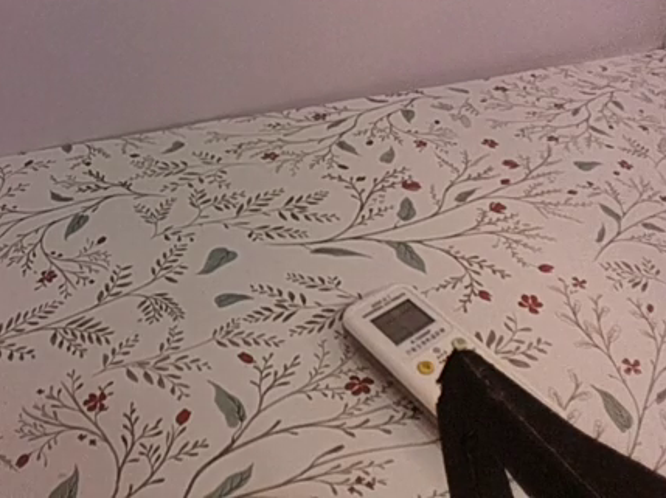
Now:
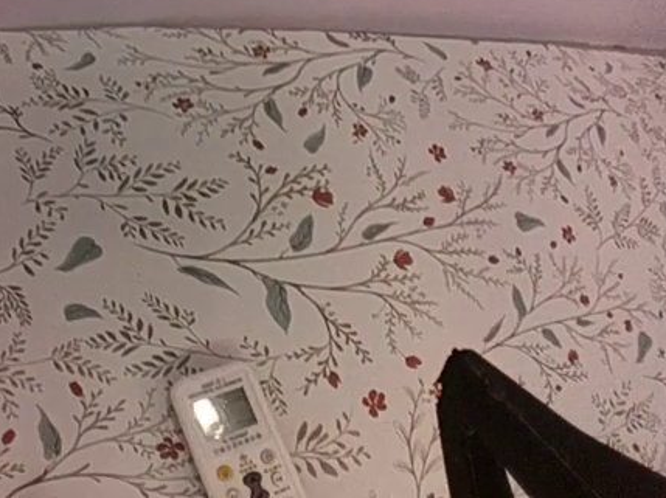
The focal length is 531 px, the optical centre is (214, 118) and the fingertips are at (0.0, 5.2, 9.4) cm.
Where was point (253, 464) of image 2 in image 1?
[449, 352]
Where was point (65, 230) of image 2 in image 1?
[198, 247]
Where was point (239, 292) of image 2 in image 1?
[371, 255]
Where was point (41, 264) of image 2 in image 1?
[181, 273]
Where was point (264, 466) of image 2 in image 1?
[460, 348]
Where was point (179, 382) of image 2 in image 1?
[348, 310]
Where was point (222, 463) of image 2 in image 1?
[419, 360]
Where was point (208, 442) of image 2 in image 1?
[398, 347]
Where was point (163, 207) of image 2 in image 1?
[280, 216]
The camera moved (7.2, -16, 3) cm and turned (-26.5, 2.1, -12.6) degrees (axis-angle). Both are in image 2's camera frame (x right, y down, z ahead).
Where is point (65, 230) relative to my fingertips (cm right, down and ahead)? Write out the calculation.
Match in image 1: (198, 247)
Lens distortion: small
Corrected for the turn = (198, 247) rotated by (26.5, -2.1, 12.6) degrees = (178, -10)
Shift in y = -10 − 230 = -240 px
Pixels from centre = -10 − 118 = -128 px
Depth = (focal length × move down − pixels from centre × move ahead) ÷ shift = (531 × (-16) − (-128) × 3) ÷ (-240) = (-8496 − (-384)) ÷ (-240) = -8112 ÷ (-240) = 33.8 cm
Right of the camera ≈ -9.9 cm
Down from the camera ≈ 7.4 cm
Offset = (right, down, depth) − fingertips = (-9.9, 7.4, 33.8) − (0.0, 5.2, 9.4) = (-9.9, 2.2, 24.4) cm
Between the fingers? no
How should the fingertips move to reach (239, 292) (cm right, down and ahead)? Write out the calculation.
Match in image 1: (371, 255)
Lens distortion: small
Corrected for the turn = (371, 255) rotated by (26.5, -2.1, 12.6) degrees = (341, 35)
Shift in y = 35 − 292 = -257 px
Pixels from centre = 35 − 118 = -83 px
Depth = (focal length × move down − pixels from centre × move ahead) ÷ shift = (531 × (-16) − (-83) × 3) ÷ (-257) = (-8496 − (-249)) ÷ (-257) = -8247 ÷ (-257) = 32.1 cm
Right of the camera ≈ 1.6 cm
Down from the camera ≈ 10.9 cm
Offset = (right, down, depth) − fingertips = (1.6, 10.9, 32.1) − (0.0, 5.2, 9.4) = (1.6, 5.7, 22.7) cm
Between the fingers? no
